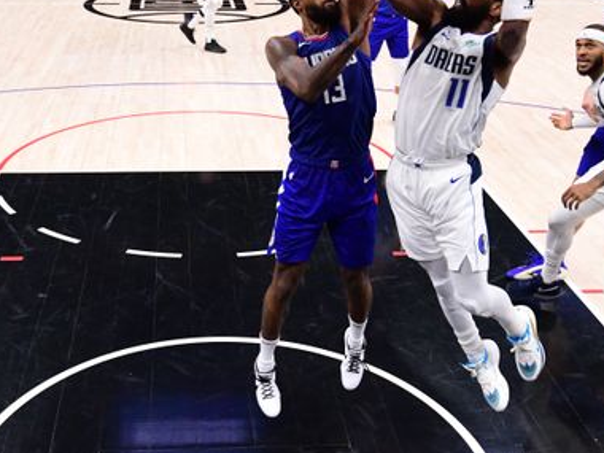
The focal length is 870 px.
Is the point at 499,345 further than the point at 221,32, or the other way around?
the point at 221,32

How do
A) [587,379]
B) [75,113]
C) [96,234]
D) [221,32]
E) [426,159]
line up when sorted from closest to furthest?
[426,159], [587,379], [96,234], [75,113], [221,32]

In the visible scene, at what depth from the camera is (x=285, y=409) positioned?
4148 millimetres

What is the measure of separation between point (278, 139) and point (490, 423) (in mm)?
3962

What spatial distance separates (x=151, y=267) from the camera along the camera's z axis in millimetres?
5335

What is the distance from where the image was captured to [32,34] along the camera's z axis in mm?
10998

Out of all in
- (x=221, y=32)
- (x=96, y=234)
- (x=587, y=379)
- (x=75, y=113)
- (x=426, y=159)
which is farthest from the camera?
(x=221, y=32)

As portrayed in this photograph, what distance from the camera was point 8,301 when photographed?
491cm

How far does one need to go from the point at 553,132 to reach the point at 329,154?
16.6ft

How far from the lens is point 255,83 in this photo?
9.18 meters

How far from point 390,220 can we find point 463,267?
7.90 feet

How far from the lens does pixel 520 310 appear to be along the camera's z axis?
4.07 meters

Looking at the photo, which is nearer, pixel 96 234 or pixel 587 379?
pixel 587 379

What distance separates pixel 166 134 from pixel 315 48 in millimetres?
4347

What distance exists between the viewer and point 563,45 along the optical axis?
1135cm

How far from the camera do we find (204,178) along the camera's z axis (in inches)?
264

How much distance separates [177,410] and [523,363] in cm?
162

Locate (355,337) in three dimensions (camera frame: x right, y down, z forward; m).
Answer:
(0.24, 0.51, 4.11)

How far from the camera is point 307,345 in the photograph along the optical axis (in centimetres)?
464

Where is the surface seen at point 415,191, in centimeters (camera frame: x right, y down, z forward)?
(48, -15, 374)

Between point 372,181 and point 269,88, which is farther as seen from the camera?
point 269,88

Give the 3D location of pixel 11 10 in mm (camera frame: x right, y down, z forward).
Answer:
(-4293, -3193, 12317)

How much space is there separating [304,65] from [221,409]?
1.71m
